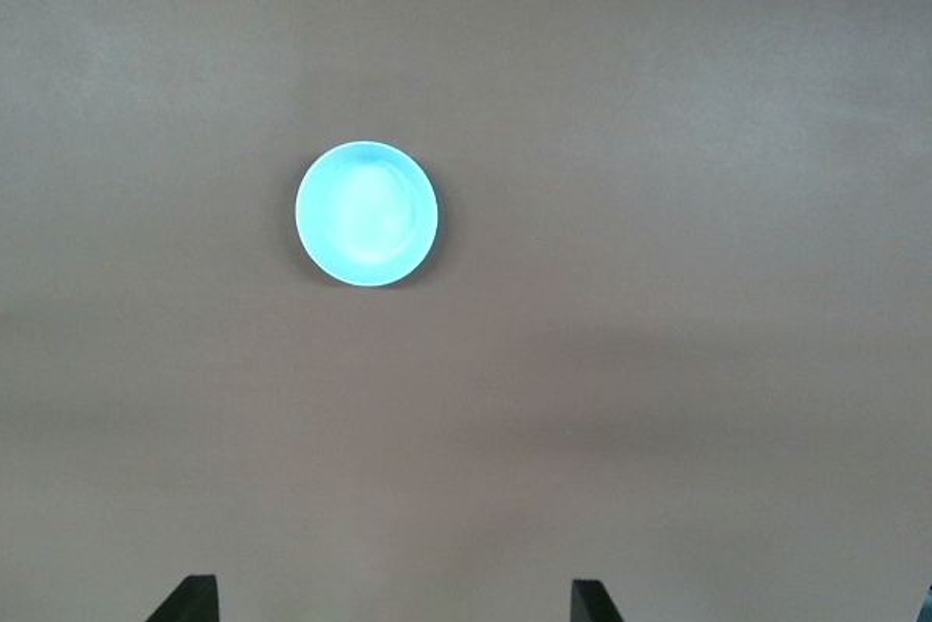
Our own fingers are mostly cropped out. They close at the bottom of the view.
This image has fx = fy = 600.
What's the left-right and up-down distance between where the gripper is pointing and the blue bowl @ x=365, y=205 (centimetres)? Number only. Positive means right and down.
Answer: -5.3, -16.8
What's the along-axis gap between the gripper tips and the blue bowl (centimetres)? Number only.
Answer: 40.4
